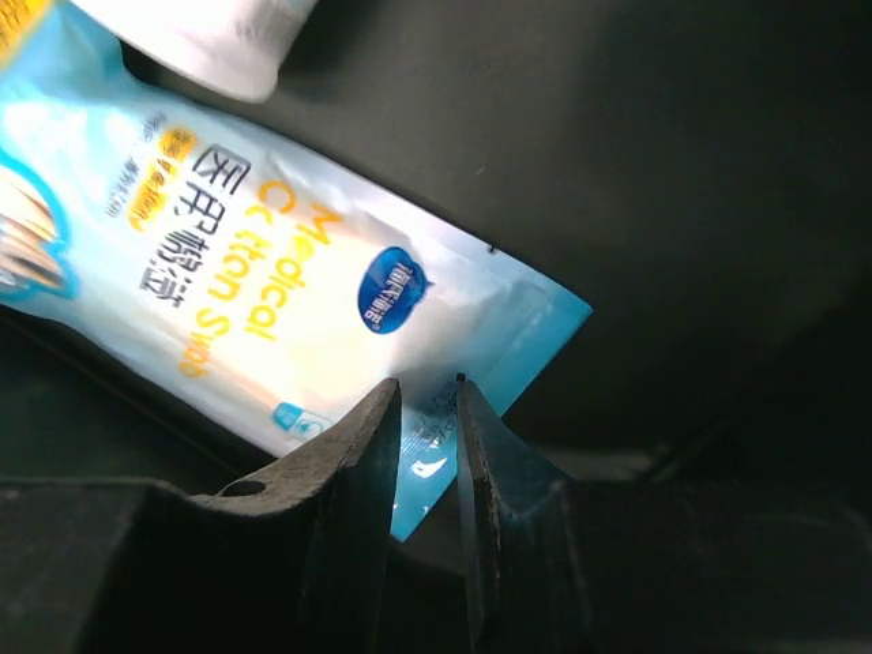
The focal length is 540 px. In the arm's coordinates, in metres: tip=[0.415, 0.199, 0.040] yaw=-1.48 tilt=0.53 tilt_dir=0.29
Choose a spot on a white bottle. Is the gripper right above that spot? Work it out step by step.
White bottle: at (228, 47)
Where the gripper would land: (427, 389)
Gap right in the image ≈ -0.029 m
Gap up in the image ≈ 0.082 m
Image right, in the arm's axes = (cos(yaw), sin(yaw)) = (cos(-1.48), sin(-1.48)) = (0.091, -0.996)
Image up, in the arm's axes = (-sin(yaw), cos(yaw)) = (0.996, 0.091)
Move = gap right × image right + gap up × image up = -0.029 × (0.091, -0.996) + 0.082 × (0.996, 0.091) = (0.079, 0.036) m
Target = tip + move = (0.415, 0.199) + (0.079, 0.036) = (0.494, 0.235) m
Distance to move = √(0.079² + 0.036²) = 0.087 m
Lined up (within 0.02 m)? 0.087 ≥ 0.02, so no
